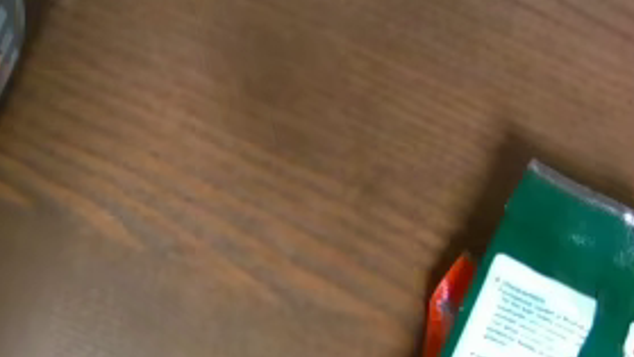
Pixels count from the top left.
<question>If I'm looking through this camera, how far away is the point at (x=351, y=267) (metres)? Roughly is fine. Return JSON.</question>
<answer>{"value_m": 0.38}</answer>
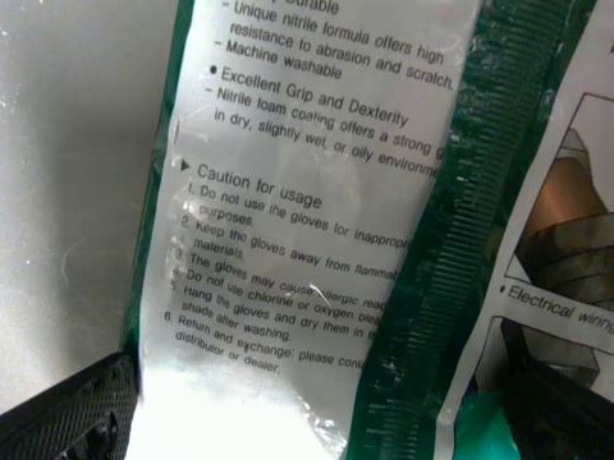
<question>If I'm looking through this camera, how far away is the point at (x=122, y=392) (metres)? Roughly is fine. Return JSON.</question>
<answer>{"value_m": 0.09}</answer>
